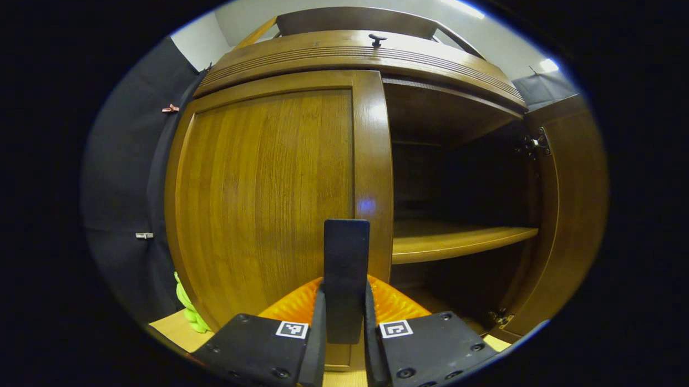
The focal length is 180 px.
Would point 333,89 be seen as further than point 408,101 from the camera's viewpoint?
No

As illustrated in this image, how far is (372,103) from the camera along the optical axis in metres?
0.154

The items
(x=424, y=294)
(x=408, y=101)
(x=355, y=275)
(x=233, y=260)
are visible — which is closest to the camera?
(x=355, y=275)

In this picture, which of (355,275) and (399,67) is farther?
(399,67)

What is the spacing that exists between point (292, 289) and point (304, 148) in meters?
0.155

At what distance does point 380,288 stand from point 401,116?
306 millimetres

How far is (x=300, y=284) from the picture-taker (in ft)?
0.481

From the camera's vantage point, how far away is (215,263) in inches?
5.78

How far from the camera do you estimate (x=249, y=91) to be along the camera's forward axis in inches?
6.14

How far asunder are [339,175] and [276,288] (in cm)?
14.2

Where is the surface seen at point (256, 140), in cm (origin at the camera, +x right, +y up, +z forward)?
(-8.8, 6.0, 15.4)

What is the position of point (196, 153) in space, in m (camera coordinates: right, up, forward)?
(-0.176, 0.055, 0.153)

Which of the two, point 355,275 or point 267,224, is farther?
point 267,224

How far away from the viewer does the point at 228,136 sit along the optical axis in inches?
6.08

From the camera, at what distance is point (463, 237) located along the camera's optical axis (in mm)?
199

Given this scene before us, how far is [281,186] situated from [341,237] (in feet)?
0.259

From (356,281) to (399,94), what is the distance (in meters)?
0.250

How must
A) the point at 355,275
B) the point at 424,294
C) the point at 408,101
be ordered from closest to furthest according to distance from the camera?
the point at 355,275 < the point at 408,101 < the point at 424,294

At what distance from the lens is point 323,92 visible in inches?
6.16

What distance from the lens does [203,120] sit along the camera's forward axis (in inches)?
6.09

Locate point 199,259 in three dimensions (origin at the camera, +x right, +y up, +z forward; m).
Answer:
(-0.175, -0.091, 0.146)

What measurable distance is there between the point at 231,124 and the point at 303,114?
0.086 m

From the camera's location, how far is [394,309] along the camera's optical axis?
84 millimetres
